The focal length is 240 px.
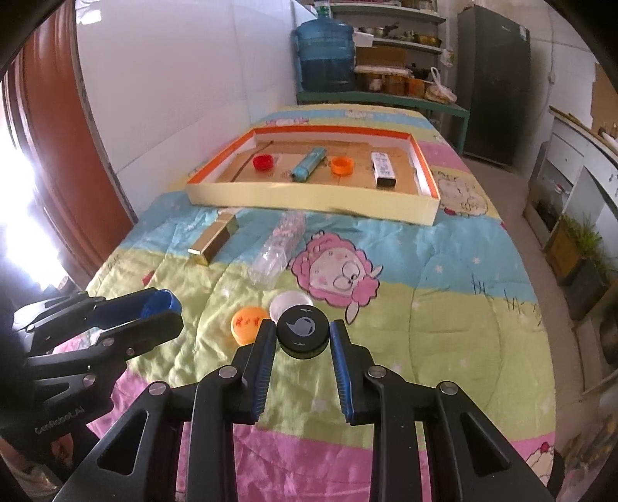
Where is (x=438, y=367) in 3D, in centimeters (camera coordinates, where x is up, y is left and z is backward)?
(-7.0, -9.1, -13.3)

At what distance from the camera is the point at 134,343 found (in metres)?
0.098

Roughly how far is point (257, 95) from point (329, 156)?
0.458 m

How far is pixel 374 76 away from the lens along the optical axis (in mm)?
808

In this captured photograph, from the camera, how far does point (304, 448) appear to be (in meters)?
0.109

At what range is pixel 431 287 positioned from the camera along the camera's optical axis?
0.580 ft

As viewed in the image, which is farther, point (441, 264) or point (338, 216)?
point (338, 216)

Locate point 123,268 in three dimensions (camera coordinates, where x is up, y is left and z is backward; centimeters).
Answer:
(-0.5, 21.4, -22.1)

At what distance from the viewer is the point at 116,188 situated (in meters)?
0.251

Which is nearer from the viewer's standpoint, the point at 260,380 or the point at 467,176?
the point at 260,380

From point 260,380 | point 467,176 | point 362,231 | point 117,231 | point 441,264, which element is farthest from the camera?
point 467,176

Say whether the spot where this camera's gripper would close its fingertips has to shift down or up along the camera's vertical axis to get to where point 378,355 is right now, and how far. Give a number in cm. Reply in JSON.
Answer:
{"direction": "down", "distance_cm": 2.4}

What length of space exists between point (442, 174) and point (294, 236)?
26.6 cm

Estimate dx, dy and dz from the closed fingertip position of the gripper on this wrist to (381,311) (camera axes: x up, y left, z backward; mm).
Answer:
(2, -55, -39)

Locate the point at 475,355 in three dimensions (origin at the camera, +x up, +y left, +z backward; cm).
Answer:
(-6.7, -12.5, -13.2)

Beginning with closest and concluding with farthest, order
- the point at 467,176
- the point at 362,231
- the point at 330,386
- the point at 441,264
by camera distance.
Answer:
the point at 330,386 < the point at 441,264 < the point at 362,231 < the point at 467,176

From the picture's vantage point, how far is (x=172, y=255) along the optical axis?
227 millimetres

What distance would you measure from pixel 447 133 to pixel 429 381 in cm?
254.7

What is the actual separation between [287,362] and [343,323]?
0.183ft

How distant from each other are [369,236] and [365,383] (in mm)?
165

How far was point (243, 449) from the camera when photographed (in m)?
0.109

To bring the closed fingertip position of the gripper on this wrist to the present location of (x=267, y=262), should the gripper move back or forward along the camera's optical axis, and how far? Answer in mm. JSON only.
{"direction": "forward", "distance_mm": 58}

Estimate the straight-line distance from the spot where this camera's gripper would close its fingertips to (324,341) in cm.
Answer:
1.4

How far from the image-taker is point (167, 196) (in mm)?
322

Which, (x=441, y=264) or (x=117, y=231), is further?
(x=117, y=231)

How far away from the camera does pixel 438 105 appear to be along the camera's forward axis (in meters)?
0.759

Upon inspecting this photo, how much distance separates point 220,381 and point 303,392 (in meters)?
0.078
